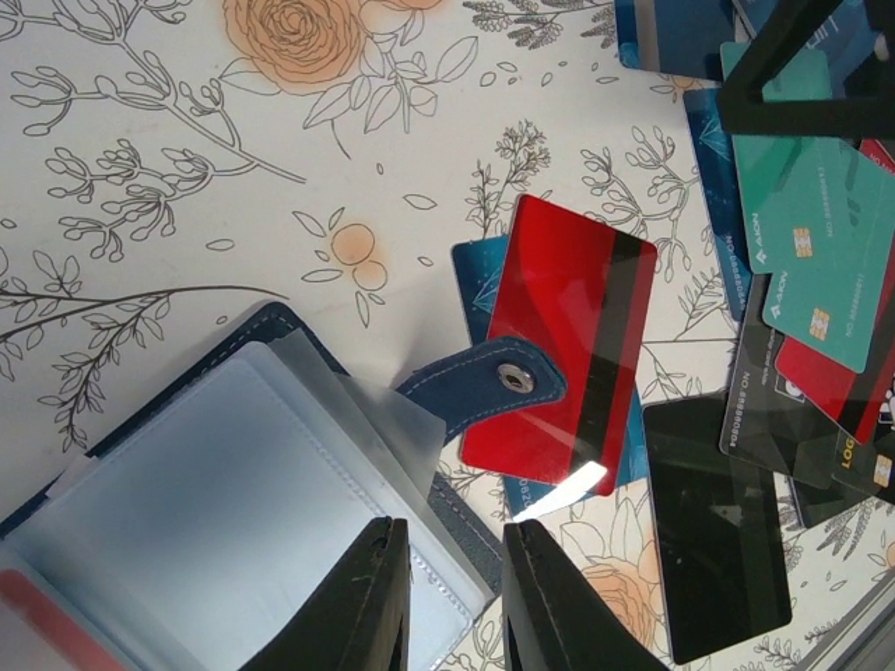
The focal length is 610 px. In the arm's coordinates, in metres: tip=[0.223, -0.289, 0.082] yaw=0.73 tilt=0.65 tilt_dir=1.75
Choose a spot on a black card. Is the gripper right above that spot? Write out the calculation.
Black card: pixel (726, 593)
Going straight down, the gripper lands at: (367, 493)
Offset right in the image ≈ 0.127 m
Offset up in the image ≈ -0.044 m
Image right, in the arm's axes = (cos(yaw), sin(yaw)) = (cos(0.73), sin(0.73)) = (0.745, 0.667)
Image up, in the arm's axes = (-sin(yaw), cos(yaw)) = (-0.667, 0.745)
Move = offset right · image right + offset up · image up = 0.127 · (0.745, 0.667) + (-0.044) · (-0.667, 0.745) = (0.124, 0.052) m
Goal = tip + move = (0.223, -0.289) + (0.124, 0.052) = (0.347, -0.237) m
Distance to move = √(0.124² + 0.052²) = 0.134 m
Lined up (within 0.02 m)? 0.134 ≥ 0.02, so no
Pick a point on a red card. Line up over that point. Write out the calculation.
Red card: pixel (578, 271)
Going straight down, the gripper lands at: (367, 493)
Offset right in the image ≈ 0.069 m
Offset up in the image ≈ 0.064 m
Image right, in the arm's axes = (cos(yaw), sin(yaw)) = (cos(0.73), sin(0.73)) = (0.745, 0.667)
Image up, in the arm's axes = (-sin(yaw), cos(yaw)) = (-0.667, 0.745)
Move = offset right · image right + offset up · image up = 0.069 · (0.745, 0.667) + 0.064 · (-0.667, 0.745) = (0.009, 0.094) m
Goal = tip + move = (0.223, -0.289) + (0.009, 0.094) = (0.232, -0.195) m
Distance to move = √(0.009² + 0.094²) = 0.094 m
Lined up before the move (within 0.02 m)? 0.094 ≥ 0.02, so no
